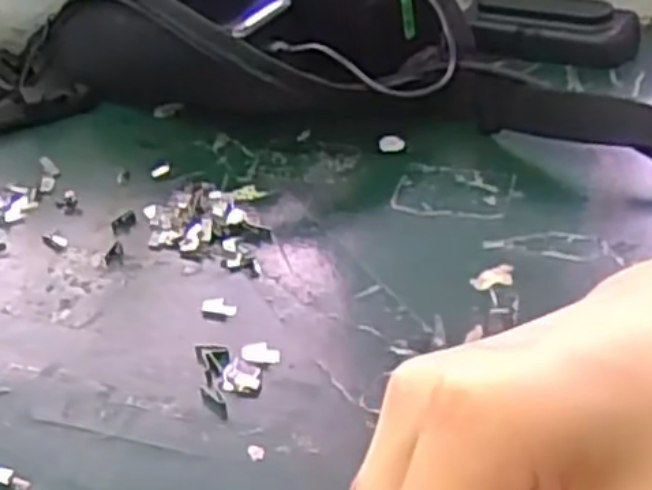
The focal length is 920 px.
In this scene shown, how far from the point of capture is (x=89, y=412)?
34.9cm

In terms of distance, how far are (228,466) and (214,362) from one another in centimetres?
5.2

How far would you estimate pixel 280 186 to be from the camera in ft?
1.57

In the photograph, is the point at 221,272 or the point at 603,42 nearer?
the point at 221,272

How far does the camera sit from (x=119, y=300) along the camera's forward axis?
0.41 meters

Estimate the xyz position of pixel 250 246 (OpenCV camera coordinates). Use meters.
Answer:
(-0.036, 0.001, 0.430)

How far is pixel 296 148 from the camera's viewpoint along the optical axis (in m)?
0.51

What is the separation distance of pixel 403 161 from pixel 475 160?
0.122 ft

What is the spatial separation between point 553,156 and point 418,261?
0.368 feet

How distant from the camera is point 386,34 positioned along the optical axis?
0.54m

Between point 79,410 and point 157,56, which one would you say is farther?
point 157,56

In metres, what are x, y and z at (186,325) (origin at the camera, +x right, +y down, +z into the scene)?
(-0.059, 0.034, 0.385)

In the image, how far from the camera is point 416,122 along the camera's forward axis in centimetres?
50.9

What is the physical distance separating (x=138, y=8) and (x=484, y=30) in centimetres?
21.0

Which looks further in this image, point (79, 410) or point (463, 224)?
point (463, 224)

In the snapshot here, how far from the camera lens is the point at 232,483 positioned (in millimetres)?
314

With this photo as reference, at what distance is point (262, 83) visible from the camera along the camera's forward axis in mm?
482

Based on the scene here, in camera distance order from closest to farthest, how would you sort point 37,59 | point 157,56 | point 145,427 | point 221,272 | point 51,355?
point 145,427, point 51,355, point 221,272, point 157,56, point 37,59

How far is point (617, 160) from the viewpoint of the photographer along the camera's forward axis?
1.512 feet

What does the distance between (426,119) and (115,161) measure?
0.574 ft

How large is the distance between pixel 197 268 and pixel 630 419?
26.2 centimetres

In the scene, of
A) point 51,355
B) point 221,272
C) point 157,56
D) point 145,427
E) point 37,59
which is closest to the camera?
point 145,427

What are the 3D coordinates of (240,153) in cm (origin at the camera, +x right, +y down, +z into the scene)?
(-4.7, -5.0, 50.6)
